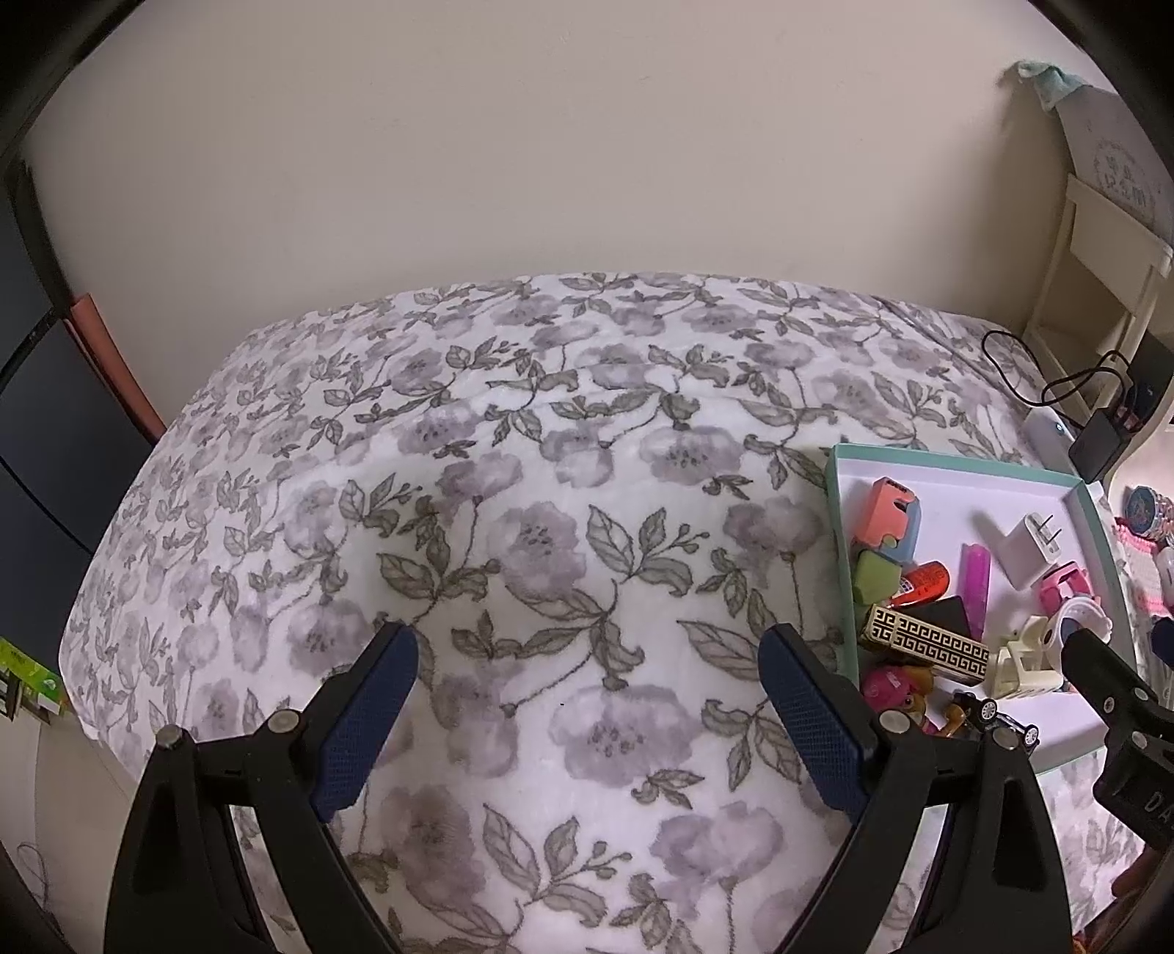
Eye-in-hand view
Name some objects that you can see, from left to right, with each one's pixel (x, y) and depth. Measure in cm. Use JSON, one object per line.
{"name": "green block", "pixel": [876, 578], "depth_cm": 21.5}
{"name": "orange plastic toy", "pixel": [887, 526], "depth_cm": 23.3}
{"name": "patterned rectangular box", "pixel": [900, 645], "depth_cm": 17.9}
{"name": "pink toy", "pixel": [905, 689], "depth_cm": 16.5}

